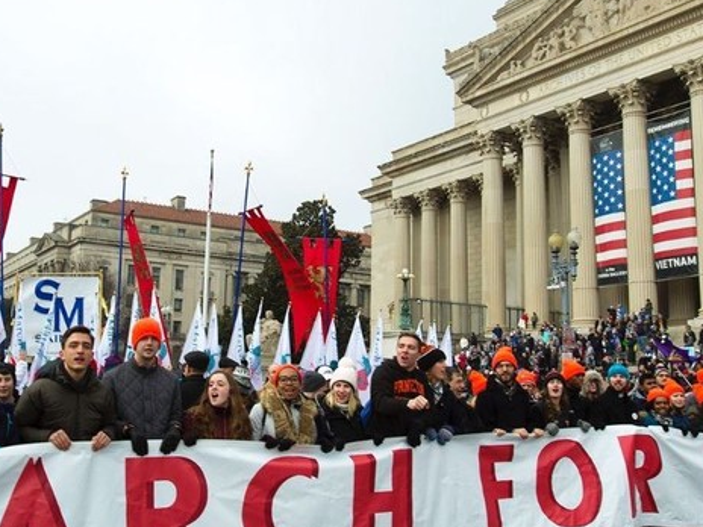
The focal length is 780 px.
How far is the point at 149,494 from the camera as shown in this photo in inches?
214

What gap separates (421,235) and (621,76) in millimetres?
17965

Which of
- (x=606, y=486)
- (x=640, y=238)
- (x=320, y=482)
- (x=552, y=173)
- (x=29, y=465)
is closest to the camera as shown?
(x=29, y=465)

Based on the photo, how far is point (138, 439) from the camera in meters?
5.31

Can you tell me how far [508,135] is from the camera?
40380mm

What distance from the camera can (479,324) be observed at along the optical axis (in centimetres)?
4391

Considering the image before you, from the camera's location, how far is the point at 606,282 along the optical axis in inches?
1345

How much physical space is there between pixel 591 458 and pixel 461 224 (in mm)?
39549

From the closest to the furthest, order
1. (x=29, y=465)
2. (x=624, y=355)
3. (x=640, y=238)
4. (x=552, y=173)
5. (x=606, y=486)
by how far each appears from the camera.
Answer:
(x=29, y=465) → (x=606, y=486) → (x=624, y=355) → (x=640, y=238) → (x=552, y=173)

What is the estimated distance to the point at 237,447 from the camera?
5.89 meters

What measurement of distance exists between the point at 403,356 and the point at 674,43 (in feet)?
101

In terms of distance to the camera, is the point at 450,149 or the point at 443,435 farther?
the point at 450,149

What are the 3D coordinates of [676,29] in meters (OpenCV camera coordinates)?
(13.28, -9.56, 32.90)

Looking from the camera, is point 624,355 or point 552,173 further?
point 552,173

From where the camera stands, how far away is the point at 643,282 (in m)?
32.2

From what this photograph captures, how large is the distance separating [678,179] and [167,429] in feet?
99.2

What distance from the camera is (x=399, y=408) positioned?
6.65 metres

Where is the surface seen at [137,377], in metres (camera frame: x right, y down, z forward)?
(-1.59, 0.85, 5.71)

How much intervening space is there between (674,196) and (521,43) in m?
11.9

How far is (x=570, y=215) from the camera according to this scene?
123 ft

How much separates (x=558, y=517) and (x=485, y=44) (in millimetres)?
50688

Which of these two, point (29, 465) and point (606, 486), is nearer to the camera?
point (29, 465)

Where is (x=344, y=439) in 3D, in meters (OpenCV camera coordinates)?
(-0.06, 1.47, 6.44)
